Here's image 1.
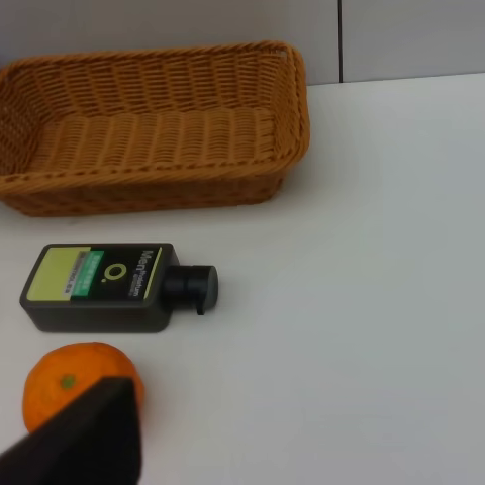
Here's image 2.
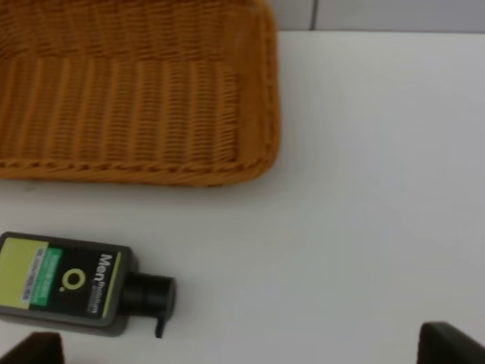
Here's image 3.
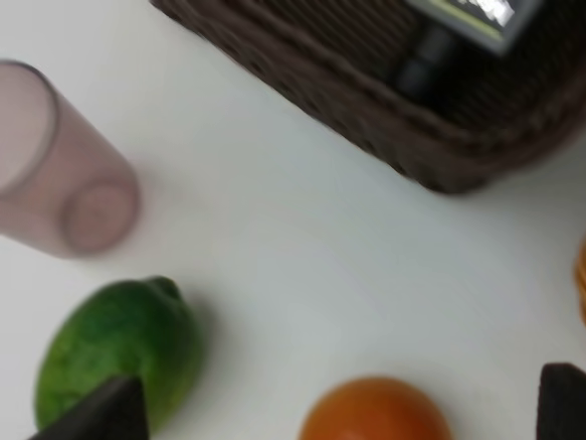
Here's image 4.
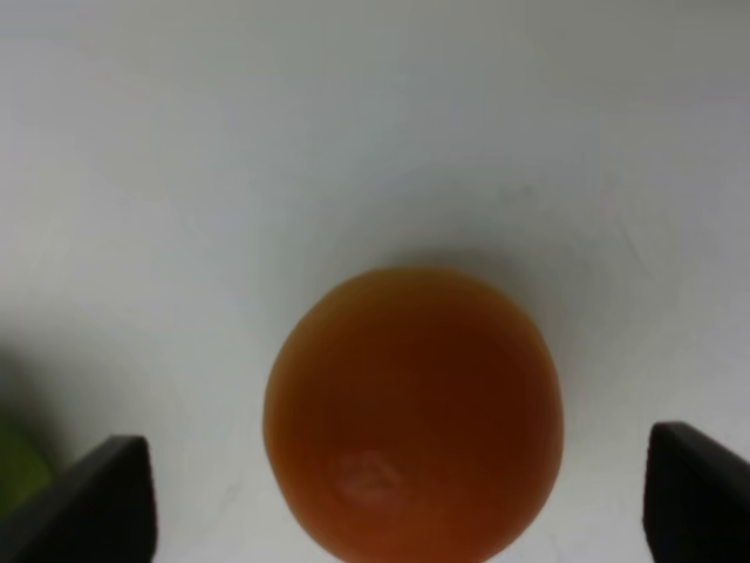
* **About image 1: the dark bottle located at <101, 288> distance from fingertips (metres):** 0.35
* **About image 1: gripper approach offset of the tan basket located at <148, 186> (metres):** 0.38
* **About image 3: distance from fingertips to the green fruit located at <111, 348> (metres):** 0.17
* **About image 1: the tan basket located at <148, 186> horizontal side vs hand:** left
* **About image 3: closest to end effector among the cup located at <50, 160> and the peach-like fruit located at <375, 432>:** peach-like fruit
